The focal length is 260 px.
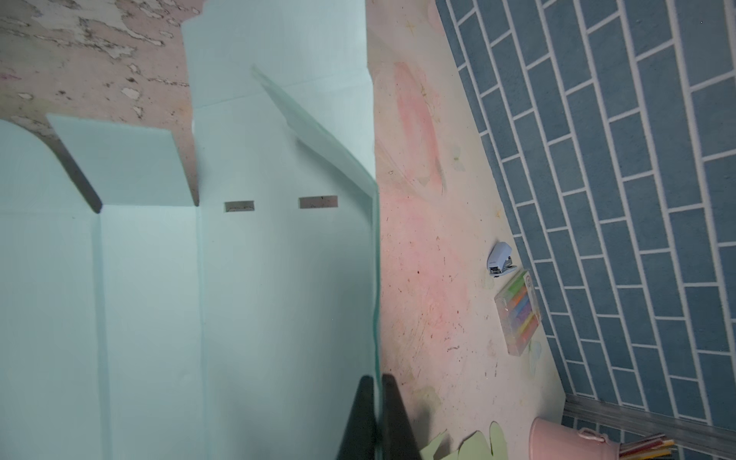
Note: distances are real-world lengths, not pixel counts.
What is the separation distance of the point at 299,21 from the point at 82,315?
0.522ft

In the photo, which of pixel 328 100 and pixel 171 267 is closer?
pixel 328 100

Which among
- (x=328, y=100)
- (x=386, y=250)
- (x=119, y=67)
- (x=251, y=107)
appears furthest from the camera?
(x=386, y=250)

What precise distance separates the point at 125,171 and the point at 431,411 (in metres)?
0.33

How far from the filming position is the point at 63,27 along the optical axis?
146mm

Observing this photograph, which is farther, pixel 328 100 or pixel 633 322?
pixel 633 322

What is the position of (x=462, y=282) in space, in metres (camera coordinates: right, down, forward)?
(0.130, 0.058, 0.384)

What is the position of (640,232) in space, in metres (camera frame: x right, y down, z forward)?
(0.451, -0.015, 0.438)

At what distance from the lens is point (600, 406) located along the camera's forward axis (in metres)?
0.60

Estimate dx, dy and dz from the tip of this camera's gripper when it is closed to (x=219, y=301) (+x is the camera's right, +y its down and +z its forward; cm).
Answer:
(-8.9, -1.7, 5.7)

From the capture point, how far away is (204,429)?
150mm

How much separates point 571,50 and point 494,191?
227 mm

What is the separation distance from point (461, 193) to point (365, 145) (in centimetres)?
35.7

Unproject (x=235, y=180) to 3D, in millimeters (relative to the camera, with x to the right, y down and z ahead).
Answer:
(-76, -31, 143)

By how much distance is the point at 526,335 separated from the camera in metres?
0.47

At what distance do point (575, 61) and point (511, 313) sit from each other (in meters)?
0.39

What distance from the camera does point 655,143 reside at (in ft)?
1.27

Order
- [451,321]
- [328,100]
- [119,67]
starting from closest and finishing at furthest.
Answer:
1. [328,100]
2. [119,67]
3. [451,321]

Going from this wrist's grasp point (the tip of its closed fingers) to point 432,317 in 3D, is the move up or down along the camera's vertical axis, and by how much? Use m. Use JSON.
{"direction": "down", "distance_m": 0.039}

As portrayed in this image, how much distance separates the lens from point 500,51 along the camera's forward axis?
46.1cm

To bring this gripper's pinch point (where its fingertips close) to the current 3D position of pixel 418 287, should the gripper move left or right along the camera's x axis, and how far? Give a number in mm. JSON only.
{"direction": "right", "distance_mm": 55}

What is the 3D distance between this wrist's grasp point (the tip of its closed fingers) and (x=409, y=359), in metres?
0.21

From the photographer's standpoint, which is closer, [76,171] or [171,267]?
[76,171]

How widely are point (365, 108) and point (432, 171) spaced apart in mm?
294

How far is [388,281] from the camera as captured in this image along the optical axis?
0.932 feet

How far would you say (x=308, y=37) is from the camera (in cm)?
10.9

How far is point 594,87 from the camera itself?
1.327 ft
